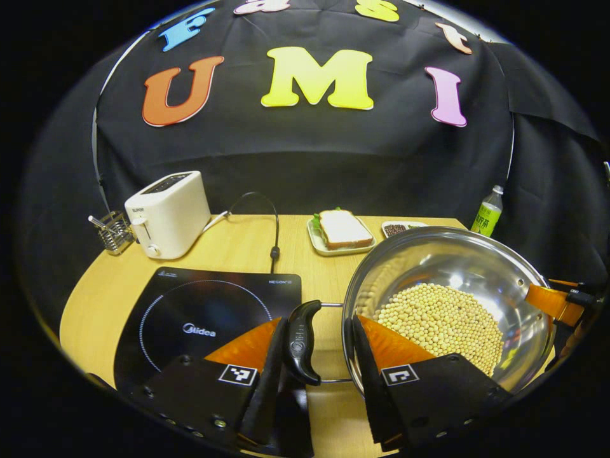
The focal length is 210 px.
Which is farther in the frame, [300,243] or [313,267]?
[300,243]

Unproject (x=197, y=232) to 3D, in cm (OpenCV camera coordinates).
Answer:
(-26.6, 0.9, 45.2)

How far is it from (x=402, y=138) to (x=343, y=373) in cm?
65.4

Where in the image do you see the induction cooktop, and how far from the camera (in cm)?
[205, 315], 22.4 cm

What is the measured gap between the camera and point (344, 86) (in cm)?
45.2

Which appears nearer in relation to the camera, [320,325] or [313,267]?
[320,325]

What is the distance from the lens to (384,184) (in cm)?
58.6

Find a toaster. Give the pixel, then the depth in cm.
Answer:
[168,213], 33.5 cm

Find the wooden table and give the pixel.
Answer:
(110, 280)

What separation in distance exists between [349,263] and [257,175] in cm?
41.1

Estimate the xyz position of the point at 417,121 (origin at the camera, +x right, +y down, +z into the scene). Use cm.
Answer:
(33.3, -37.8, 47.2)

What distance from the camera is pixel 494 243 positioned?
0.573 ft

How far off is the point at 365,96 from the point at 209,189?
0.589 metres

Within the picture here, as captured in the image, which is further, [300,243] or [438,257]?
[300,243]

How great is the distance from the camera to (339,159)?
0.569m

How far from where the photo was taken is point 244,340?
0.100 metres

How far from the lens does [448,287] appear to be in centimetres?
19.6

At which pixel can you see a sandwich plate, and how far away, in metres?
(342,233), 0.419 metres

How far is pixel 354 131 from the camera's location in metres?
0.522

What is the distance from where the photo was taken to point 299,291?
27.1 cm

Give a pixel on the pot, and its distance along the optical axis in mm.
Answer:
(447, 299), 180 mm

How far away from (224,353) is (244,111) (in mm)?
647
